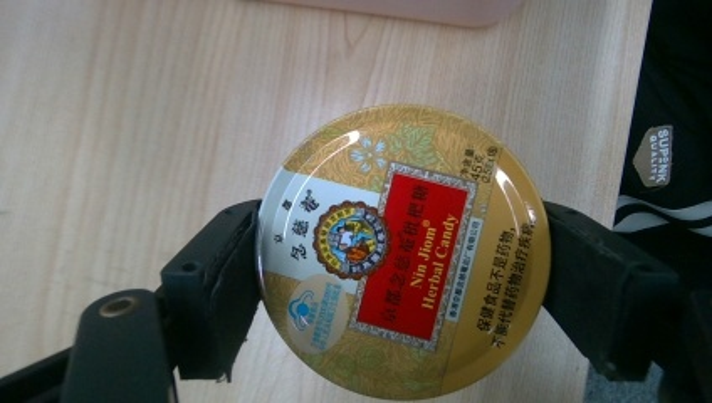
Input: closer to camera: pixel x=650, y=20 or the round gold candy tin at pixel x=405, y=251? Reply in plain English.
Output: Of pixel x=650, y=20 and the round gold candy tin at pixel x=405, y=251, the lower depth value goes to the round gold candy tin at pixel x=405, y=251.
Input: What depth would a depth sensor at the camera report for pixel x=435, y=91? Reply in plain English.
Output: From where the picture was taken, pixel x=435, y=91 is about 6.5 inches away.
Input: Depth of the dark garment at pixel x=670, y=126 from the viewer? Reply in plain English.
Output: Seen from the camera, the dark garment at pixel x=670, y=126 lies at a depth of 8.6 inches.
